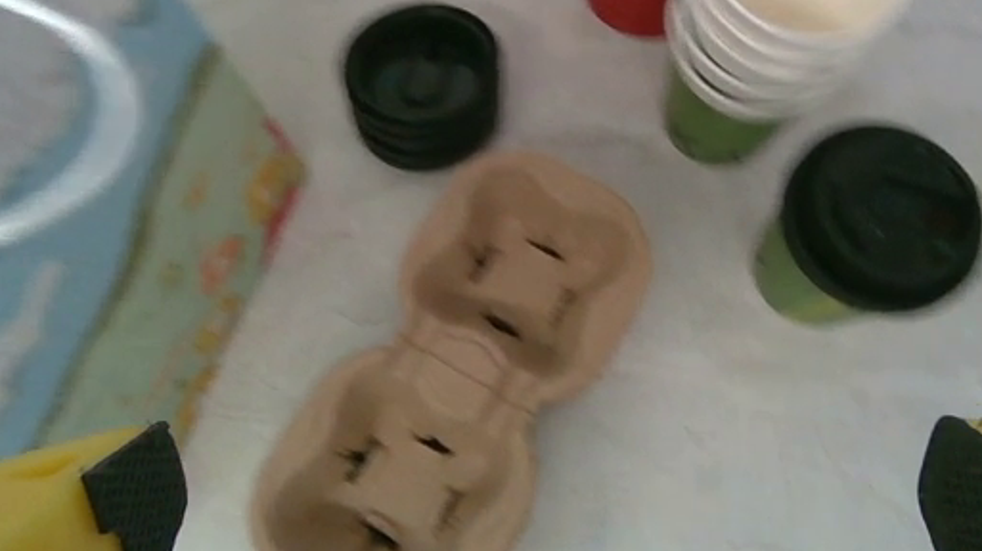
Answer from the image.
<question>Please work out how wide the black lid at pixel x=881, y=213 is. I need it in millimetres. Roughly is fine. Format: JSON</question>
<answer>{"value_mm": 81}</answer>
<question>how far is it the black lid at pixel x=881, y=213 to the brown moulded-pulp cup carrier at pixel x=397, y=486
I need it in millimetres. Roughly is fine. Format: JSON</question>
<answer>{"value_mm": 246}</answer>
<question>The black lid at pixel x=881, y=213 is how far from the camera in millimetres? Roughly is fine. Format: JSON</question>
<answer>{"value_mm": 318}</answer>
